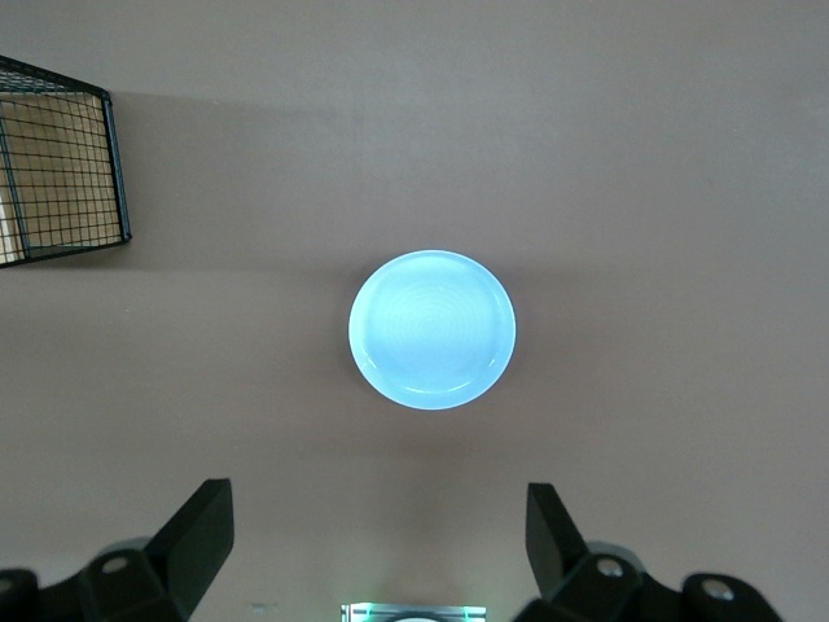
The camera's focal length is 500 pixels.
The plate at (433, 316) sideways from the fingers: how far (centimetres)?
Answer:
The TCP must translate sideways to align with the plate at (433, 316), by 3.2 centimetres right.
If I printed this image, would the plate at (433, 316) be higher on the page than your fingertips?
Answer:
Yes.
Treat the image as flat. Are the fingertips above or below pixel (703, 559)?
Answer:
In the image, the fingertips are above pixel (703, 559).
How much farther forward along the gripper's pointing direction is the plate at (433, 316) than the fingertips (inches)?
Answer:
For the fingertips to be even with the plate at (433, 316), the arm must advance 16.0 inches.
